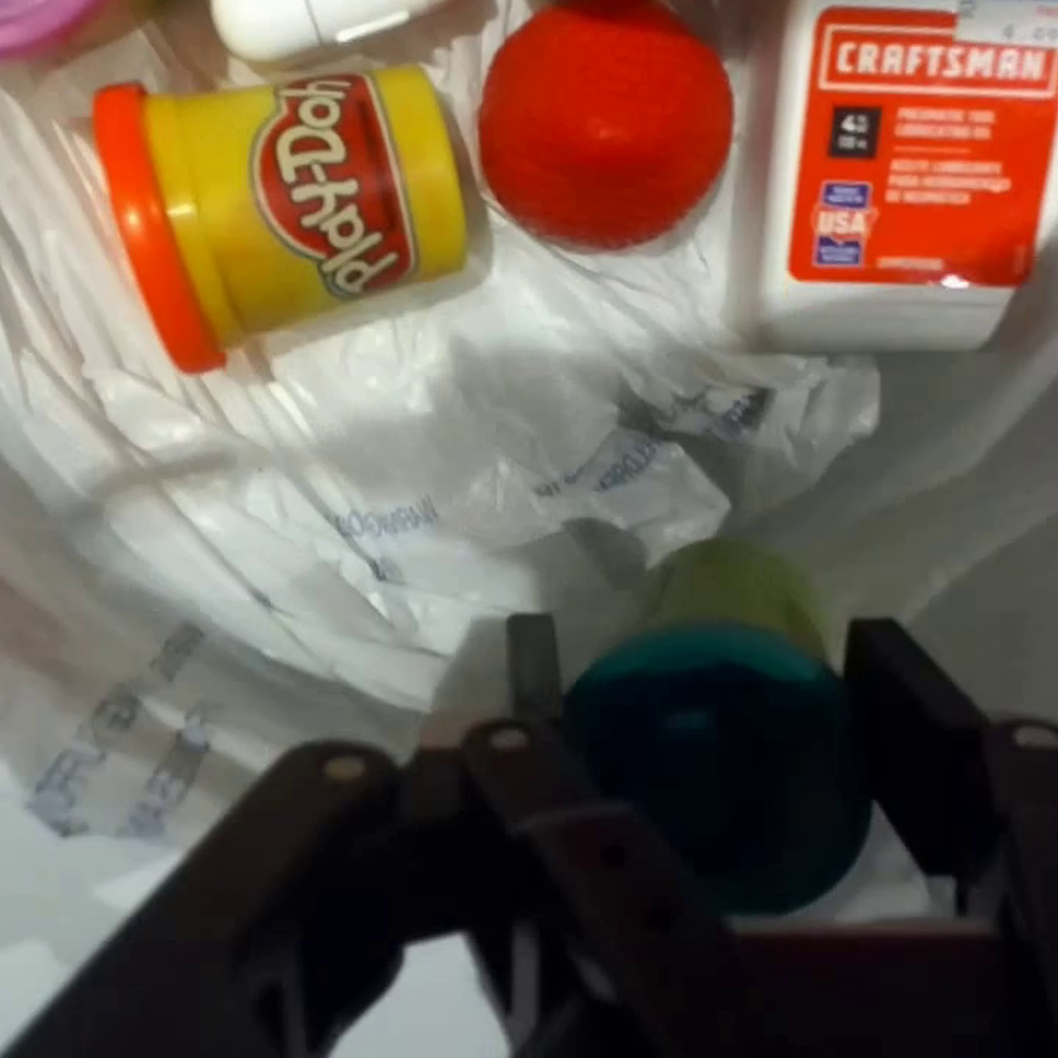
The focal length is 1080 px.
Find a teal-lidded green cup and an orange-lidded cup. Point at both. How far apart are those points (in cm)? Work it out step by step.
Teal-lidded green cup: pixel (711, 729), depth ~ 14.9 cm
Orange-lidded cup: pixel (287, 193), depth ~ 17.7 cm
Difference across the image ~ 10.5 cm
Depth difference = 17.7 - 14.9 = 2.8 cm
Straight-line distance = sqrt(difference across the image**2 + depth difference**2) = sqrt(10.5**2 + 2.8**2) = 10.9 cm
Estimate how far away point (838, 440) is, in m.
0.213
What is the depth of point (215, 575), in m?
0.223
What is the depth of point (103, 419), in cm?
21.5
